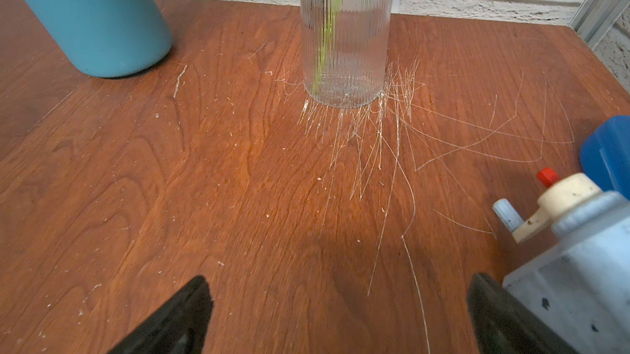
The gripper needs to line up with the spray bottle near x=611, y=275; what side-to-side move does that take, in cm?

About 10.2 cm to the right.

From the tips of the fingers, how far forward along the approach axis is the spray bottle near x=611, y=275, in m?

Roughly 0.006 m.

